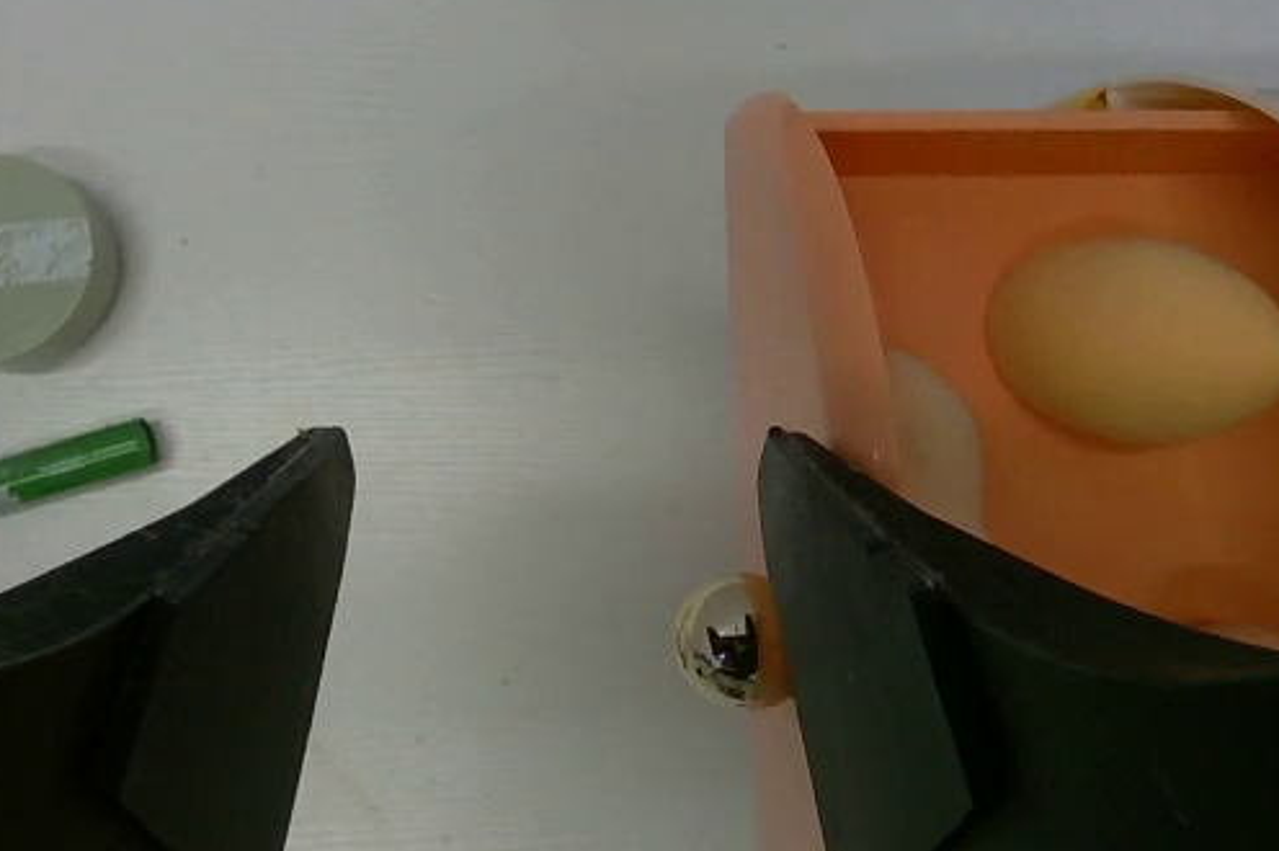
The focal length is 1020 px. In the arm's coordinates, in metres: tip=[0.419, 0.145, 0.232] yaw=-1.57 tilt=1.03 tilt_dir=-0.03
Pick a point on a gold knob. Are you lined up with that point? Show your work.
Gold knob: pixel (731, 638)
Going straight down, the gripper lands at: (536, 477)
Offset right in the picture: about 0.029 m
Offset up in the picture: about -0.030 m
Picture right, in the arm's axes = (cos(yaw), sin(yaw)) = (cos(-1.57), sin(-1.57)) = (0.001, -1.000)
Picture up, in the arm's axes = (-sin(yaw), cos(yaw)) = (1.000, 0.001)
Move = offset right * picture right + offset up * picture up = 0.029 * (0.001, -1.000) + (-0.030) * (1.000, 0.001) = (-0.030, -0.029) m
New position = tip + move = (0.419, 0.145) + (-0.030, -0.029) = (0.389, 0.116) m
Length of the move = sqrt((-0.030)^2 + (-0.029)^2) = 0.042 m
Lined up (within 0.02 m)? 0.042 >= 0.02, so no
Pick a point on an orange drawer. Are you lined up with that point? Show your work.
Orange drawer: pixel (780, 264)
Going straight down, the gripper lands at: (536, 477)
Offset right in the picture: about 0.039 m
Offset up in the picture: about 0.032 m
Picture right, in the arm's axes = (cos(yaw), sin(yaw)) = (cos(-1.57), sin(-1.57)) = (0.001, -1.000)
Picture up, in the arm's axes = (-sin(yaw), cos(yaw)) = (1.000, 0.001)
Move = offset right * picture right + offset up * picture up = 0.039 * (0.001, -1.000) + 0.032 * (1.000, 0.001) = (0.032, -0.039) m
New position = tip + move = (0.419, 0.145) + (0.032, -0.039) = (0.451, 0.106) m
Length of the move = sqrt(0.032^2 + (-0.039)^2) = 0.050 m
Lined up (within 0.02 m)? 0.050 >= 0.02, so no
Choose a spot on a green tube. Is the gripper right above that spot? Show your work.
Green tube: pixel (50, 465)
Going straight down, the gripper lands at: (536, 477)
Offset right in the picture: about -0.171 m
Offset up in the picture: about 0.004 m
Picture right, in the arm's axes = (cos(yaw), sin(yaw)) = (cos(-1.57), sin(-1.57)) = (0.001, -1.000)
Picture up, in the arm's axes = (-sin(yaw), cos(yaw)) = (1.000, 0.001)
Move = offset right * picture right + offset up * picture up = -0.171 * (0.001, -1.000) + 0.004 * (1.000, 0.001) = (0.004, 0.171) m
New position = tip + move = (0.419, 0.145) + (0.004, 0.171) = (0.423, 0.316) m
Length of the move = sqrt(0.004^2 + 0.171^2) = 0.171 m
Lined up (within 0.02 m)? 0.171 >= 0.02, so no
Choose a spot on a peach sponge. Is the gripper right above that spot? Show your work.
Peach sponge: pixel (1143, 341)
Going straight down, the gripper lands at: (536, 477)
Offset right in the picture: about 0.106 m
Offset up in the picture: about 0.020 m
Picture right, in the arm's axes = (cos(yaw), sin(yaw)) = (cos(-1.57), sin(-1.57)) = (0.001, -1.000)
Picture up, in the arm's axes = (-sin(yaw), cos(yaw)) = (1.000, 0.001)
Move = offset right * picture right + offset up * picture up = 0.106 * (0.001, -1.000) + 0.020 * (1.000, 0.001) = (0.020, -0.106) m
New position = tip + move = (0.419, 0.145) + (0.020, -0.106) = (0.439, 0.039) m
Length of the move = sqrt(0.020^2 + (-0.106)^2) = 0.108 m
Lined up (within 0.02 m)? 0.108 >= 0.02, so no
